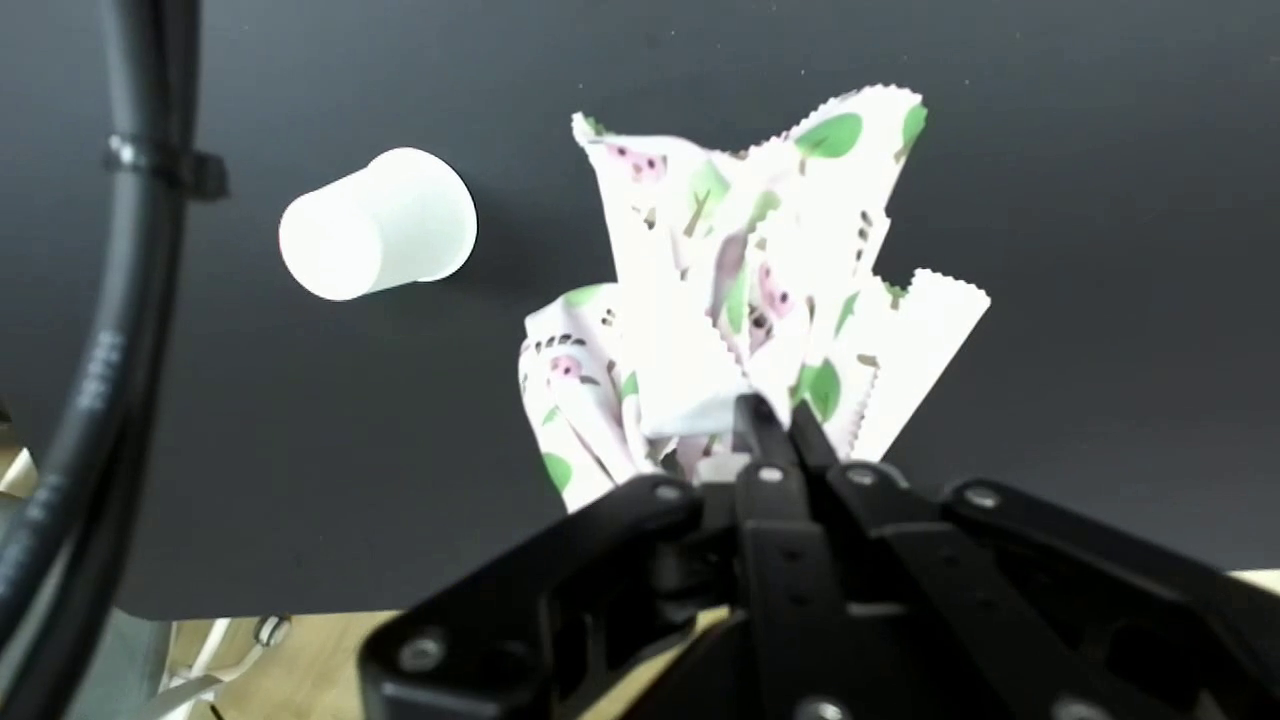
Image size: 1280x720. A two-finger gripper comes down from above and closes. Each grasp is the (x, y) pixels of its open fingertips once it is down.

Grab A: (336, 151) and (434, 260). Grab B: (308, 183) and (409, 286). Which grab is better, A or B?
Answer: B

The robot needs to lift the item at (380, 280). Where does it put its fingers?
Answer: [[329, 168], [392, 301]]

